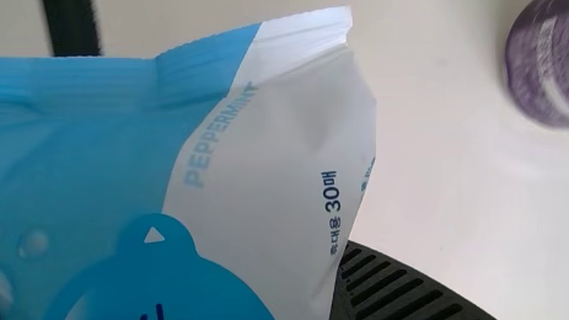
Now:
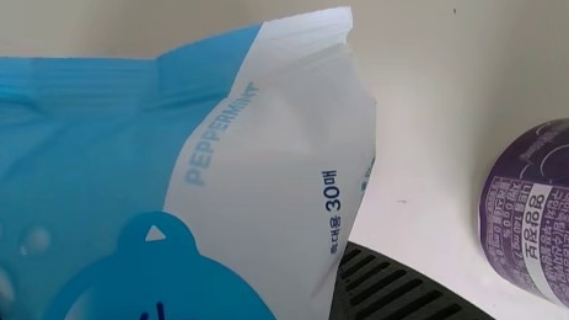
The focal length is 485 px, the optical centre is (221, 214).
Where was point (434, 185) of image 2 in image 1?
[463, 51]
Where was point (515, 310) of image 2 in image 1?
[541, 152]
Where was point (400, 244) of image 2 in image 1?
[440, 100]
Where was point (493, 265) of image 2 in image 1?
[517, 112]
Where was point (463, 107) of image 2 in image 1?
out of view
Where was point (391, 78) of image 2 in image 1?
out of view
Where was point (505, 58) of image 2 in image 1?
out of view
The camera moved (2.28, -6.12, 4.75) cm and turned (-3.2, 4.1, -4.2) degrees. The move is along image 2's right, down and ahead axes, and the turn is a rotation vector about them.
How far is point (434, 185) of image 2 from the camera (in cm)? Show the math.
In image 1: (463, 51)
Lens distortion: small
Corrected for the turn = (463, 51) rotated by (3.2, -4.1, 4.2) degrees = (437, 43)
Shift in y = 43 - 185 = -142 px
Pixels from centre = 43 - 214 = -171 px
Depth = (focal length × move down - pixels from centre × move ahead) / shift = (485 × (-6.12) - (-171) × 4.75) / (-142) = (-2968.2 - (-812.25)) / (-142) = -2155.95 / (-142) = 15.2 cm
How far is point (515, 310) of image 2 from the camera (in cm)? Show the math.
In image 1: (541, 152)
Lens distortion: small
Corrected for the turn = (541, 152) rotated by (3.2, -4.1, 4.2) degrees = (500, 149)
Shift in y = 149 - 310 = -161 px
Pixels from centre = 149 - 214 = -65 px
Depth = (focal length × move down - pixels from centre × move ahead) / shift = (485 × (-6.12) - (-65) × 4.75) / (-161) = (-2968.2 - (-308.75)) / (-161) = -2659.45 / (-161) = 16.5 cm
